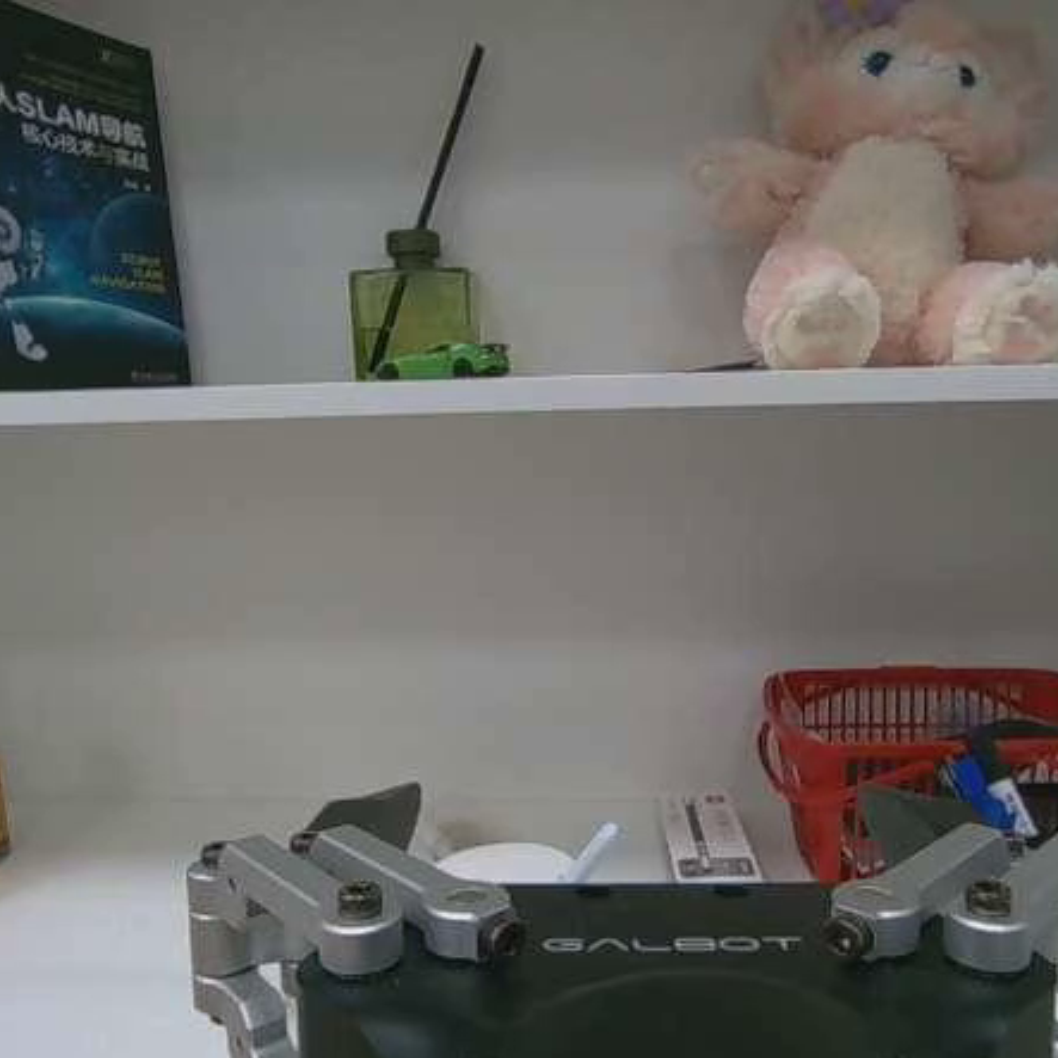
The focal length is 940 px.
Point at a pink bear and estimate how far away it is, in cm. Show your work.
Position in the image: (894, 208)
Endpoints: (701, 187), (1030, 179)
Apparent size = √((1030 - 701)² + (187 - 179)²) = 329 px
True size ≈ 21.8 cm
Distance = focal length × true size / apparent size = 940 × 21.8 / 329 = 62.3 cm
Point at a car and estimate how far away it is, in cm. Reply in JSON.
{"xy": [454, 359], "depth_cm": 51.4}
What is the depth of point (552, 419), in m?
0.592
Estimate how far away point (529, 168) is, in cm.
71.3
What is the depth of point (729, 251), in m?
0.716
